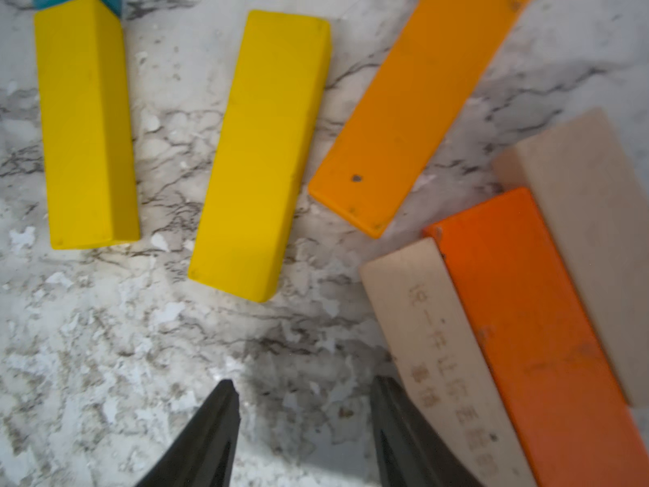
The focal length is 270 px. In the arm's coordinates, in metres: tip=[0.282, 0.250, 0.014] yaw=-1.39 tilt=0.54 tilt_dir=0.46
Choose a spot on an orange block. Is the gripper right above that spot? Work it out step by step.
Orange block: pixel (540, 337)
Spot straight below the gripper: (304, 385)
Error right in the picture ≈ 0.072 m
Error up in the picture ≈ 0.025 m
Picture right, in the arm's axes = (cos(yaw), sin(yaw)) = (cos(-1.39), sin(-1.39)) = (0.180, -0.984)
Picture up, in the arm's axes = (-sin(yaw), cos(yaw)) = (0.984, 0.180)
Move = error right × picture right + error up × picture up = 0.072 × (0.180, -0.984) + 0.025 × (0.984, 0.180) = (0.038, -0.066) m
Goal = tip + move = (0.282, 0.250) + (0.038, -0.066) = (0.320, 0.184) m
Length of the move = √(0.038² + (-0.066)²) = 0.076 m
Lined up (within 0.02 m)? 0.076 ≥ 0.02, so no
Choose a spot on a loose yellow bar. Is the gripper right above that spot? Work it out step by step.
Loose yellow bar: pixel (261, 156)
Spot straight below the gripper: (304, 385)
Error right in the picture ≈ -0.013 m
Error up in the picture ≈ 0.079 m
Picture right, in the arm's axes = (cos(yaw), sin(yaw)) = (cos(-1.39), sin(-1.39)) = (0.180, -0.984)
Picture up, in the arm's axes = (-sin(yaw), cos(yaw)) = (0.984, 0.180)
Move = error right × picture right + error up × picture up = -0.013 × (0.180, -0.984) + 0.079 × (0.984, 0.180) = (0.075, 0.027) m
Goal = tip + move = (0.282, 0.250) + (0.075, 0.027) = (0.357, 0.277) m
Length of the move = √(0.075² + 0.027²) = 0.080 m
Lined up (within 0.02 m)? 0.080 ≥ 0.02, so no
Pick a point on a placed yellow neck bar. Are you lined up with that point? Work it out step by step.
Placed yellow neck bar: pixel (84, 127)
Spot straight below the gripper: (304, 385)
Error right in the picture ≈ -0.084 m
Error up in the picture ≈ 0.093 m
Picture right, in the arm's axes = (cos(yaw), sin(yaw)) = (cos(-1.39), sin(-1.39)) = (0.180, -0.984)
Picture up, in the arm's axes = (-sin(yaw), cos(yaw)) = (0.984, 0.180)
Move = error right × picture right + error up × picture up = -0.084 × (0.180, -0.984) + 0.093 × (0.984, 0.180) = (0.076, 0.099) m
Goal = tip + move = (0.282, 0.250) + (0.076, 0.099) = (0.358, 0.349) m
Length of the move = √(0.076² + 0.099²) = 0.125 m
Lined up (within 0.02 m)? 0.125 ≥ 0.02, so no
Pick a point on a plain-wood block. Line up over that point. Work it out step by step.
Plain-wood block: pixel (437, 358)
Spot straight below the gripper: (304, 385)
Error right in the picture ≈ 0.044 m
Error up in the picture ≈ 0.017 m
Picture right, in the arm's axes = (cos(yaw), sin(yaw)) = (cos(-1.39), sin(-1.39)) = (0.180, -0.984)
Picture up, in the arm's axes = (-sin(yaw), cos(yaw)) = (0.984, 0.180)
Move = error right × picture right + error up × picture up = 0.044 × (0.180, -0.984) + 0.017 × (0.984, 0.180) = (0.025, -0.040) m
Goal = tip + move = (0.282, 0.250) + (0.025, -0.040) = (0.307, 0.210) m
Length of the move = √(0.025² + (-0.040)²) = 0.047 m
Lined up before moving (within 0.02 m)? 0.047 ≥ 0.02, so no
